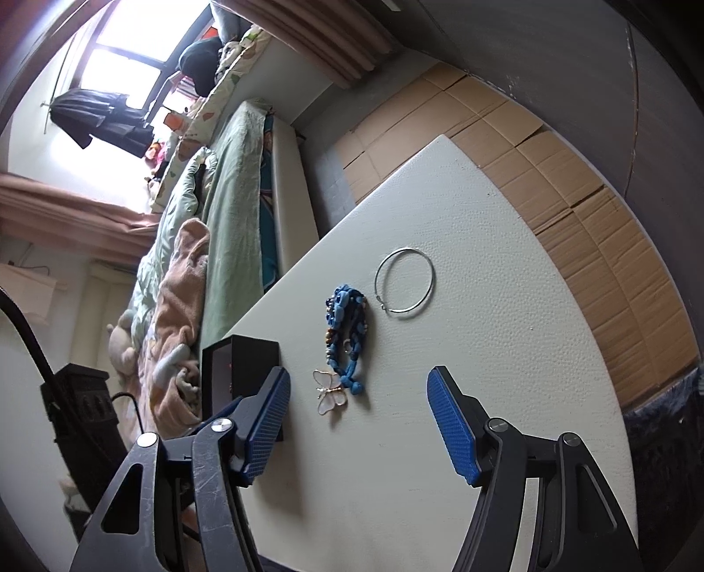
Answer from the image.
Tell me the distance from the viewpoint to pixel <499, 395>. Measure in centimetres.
13.7 centimetres.
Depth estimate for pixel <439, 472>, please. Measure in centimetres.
14.9 centimetres.
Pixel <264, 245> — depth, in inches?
26.4 inches.
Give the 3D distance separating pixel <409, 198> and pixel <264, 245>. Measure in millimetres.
543 millimetres.
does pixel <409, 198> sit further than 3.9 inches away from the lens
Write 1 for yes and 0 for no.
1
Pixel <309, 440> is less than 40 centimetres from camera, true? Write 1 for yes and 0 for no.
1
